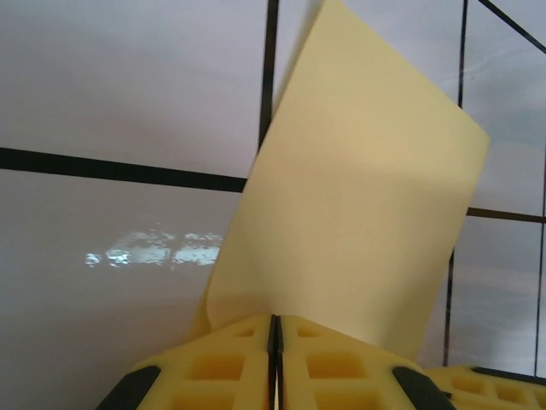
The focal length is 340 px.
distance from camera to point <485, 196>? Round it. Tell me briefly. Somewhere near 6 inches.
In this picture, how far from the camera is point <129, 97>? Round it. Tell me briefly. Around 3 inches.
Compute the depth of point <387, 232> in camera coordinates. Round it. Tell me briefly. Somewhere near 5 inches.
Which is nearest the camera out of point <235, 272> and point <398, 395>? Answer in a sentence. Point <398, 395> is nearer.
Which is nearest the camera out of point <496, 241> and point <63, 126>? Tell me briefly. Going with point <63, 126>.
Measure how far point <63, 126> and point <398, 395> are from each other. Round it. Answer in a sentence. My estimate is 3 inches.
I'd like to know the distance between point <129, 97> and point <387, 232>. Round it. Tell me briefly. About 4 inches apart.
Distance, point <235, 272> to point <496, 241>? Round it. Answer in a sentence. It's about 6 inches.
